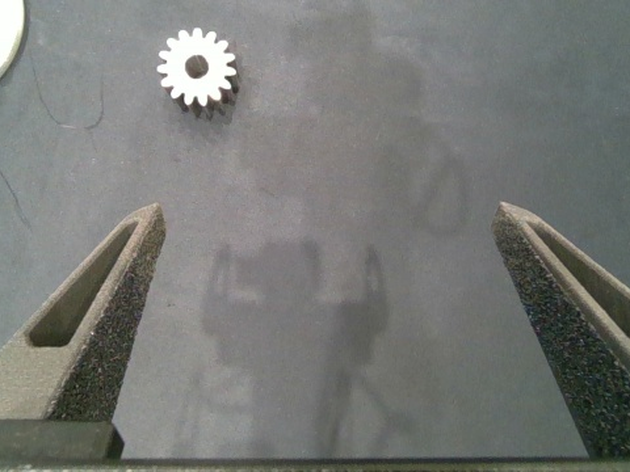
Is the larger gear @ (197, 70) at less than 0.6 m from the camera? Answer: Yep.
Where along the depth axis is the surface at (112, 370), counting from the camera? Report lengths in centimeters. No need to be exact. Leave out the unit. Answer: 9
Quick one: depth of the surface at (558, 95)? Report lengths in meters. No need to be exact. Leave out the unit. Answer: 0.32
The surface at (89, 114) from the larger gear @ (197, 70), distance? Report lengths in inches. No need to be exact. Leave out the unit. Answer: 3
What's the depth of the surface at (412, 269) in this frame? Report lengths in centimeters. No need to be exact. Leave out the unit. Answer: 31
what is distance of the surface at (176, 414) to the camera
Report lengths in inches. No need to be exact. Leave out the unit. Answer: 12
